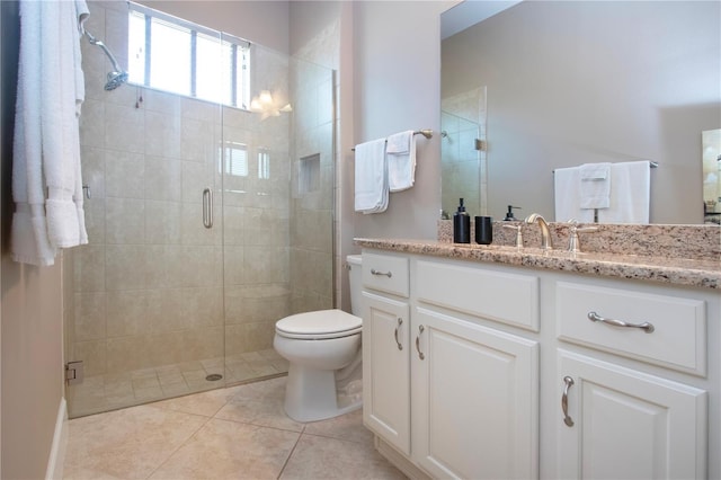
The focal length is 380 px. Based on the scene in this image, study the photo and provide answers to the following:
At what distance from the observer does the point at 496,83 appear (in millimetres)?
1603

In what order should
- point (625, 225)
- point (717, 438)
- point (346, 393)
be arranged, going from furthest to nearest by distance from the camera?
point (346, 393)
point (625, 225)
point (717, 438)

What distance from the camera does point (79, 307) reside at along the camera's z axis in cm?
226

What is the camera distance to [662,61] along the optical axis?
1.11 meters

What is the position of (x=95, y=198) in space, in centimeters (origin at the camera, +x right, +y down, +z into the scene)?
(-159, -25, 225)

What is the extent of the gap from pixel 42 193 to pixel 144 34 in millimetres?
2291

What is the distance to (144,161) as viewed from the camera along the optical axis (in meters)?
2.41

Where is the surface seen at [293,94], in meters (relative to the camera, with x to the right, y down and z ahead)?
(-0.48, -1.05, 2.70)

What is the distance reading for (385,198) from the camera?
6.89ft

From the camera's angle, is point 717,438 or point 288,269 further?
point 288,269

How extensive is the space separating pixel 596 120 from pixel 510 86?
0.40m

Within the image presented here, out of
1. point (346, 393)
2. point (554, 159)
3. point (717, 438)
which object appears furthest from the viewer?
point (346, 393)

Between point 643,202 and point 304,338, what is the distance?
139 centimetres

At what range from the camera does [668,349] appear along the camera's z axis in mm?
696

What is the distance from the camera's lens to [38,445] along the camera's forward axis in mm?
1072

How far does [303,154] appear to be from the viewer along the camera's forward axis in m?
2.69

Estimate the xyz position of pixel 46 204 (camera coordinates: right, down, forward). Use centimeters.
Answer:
(-60, -7, 71)

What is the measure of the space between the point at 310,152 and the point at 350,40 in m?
0.77

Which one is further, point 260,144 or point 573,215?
point 260,144

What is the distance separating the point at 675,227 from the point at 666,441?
25.1 inches

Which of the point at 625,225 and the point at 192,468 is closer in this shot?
the point at 625,225

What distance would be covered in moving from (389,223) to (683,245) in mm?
1372

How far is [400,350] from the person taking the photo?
1316mm
